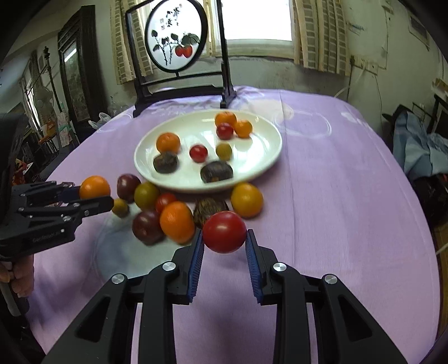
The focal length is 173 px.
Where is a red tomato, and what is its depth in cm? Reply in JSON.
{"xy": [224, 231], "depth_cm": 10.8}
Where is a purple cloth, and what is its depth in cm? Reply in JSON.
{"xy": [336, 196], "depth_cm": 20.3}
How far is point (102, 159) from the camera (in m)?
0.34
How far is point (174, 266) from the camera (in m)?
0.07
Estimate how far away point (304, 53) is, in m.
0.58
